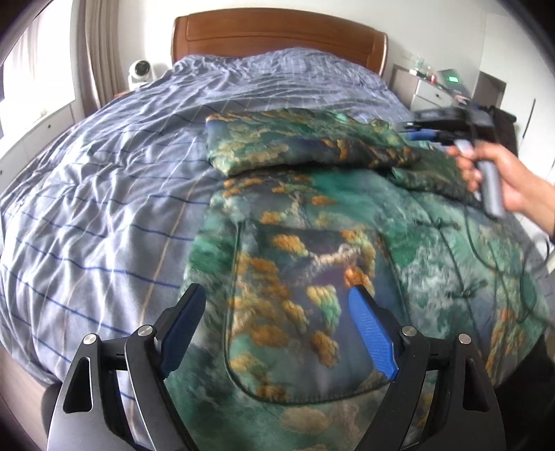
[request] The white dresser at <434, 92> is how far from the camera? Report lengths in cm. Answer in a sentence.
[reply] Its depth is about 111.4 cm.
[request] Looking at this photo, is the blue striped bed cover at <104, 208> or the spot at <281, 68> farther from where the picture was taken? Tell me briefly.
[reply] Looks like the spot at <281, 68>.
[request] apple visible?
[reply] no
